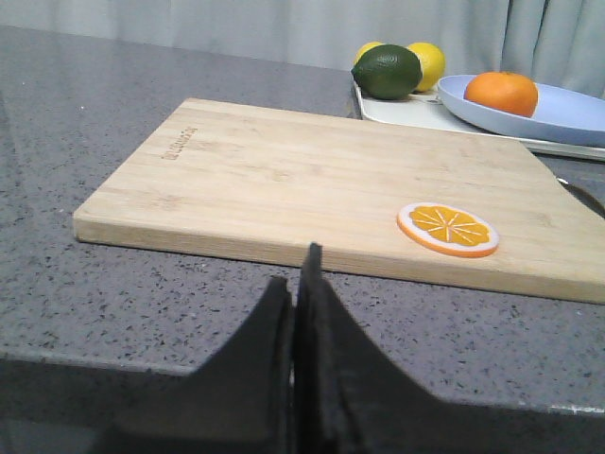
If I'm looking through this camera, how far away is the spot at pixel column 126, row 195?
Roughly 10.6 inches

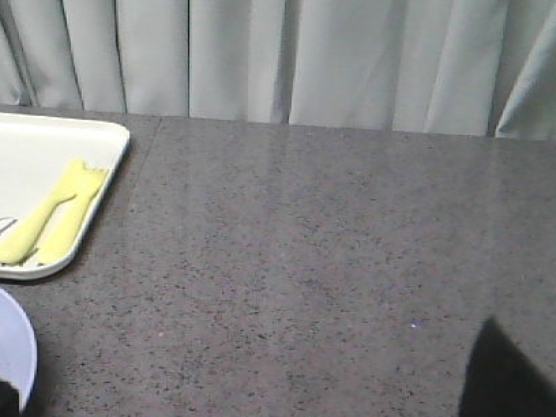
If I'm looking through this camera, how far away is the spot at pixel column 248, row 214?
Roughly 22.9 inches

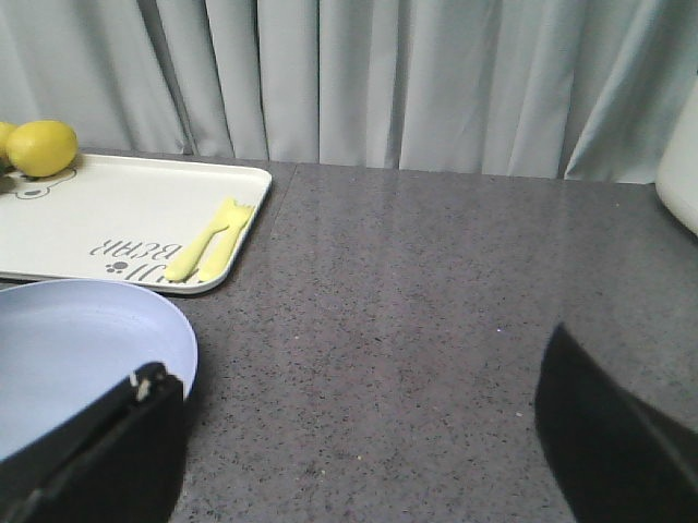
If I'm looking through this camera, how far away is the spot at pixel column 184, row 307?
Roughly 18.7 inches

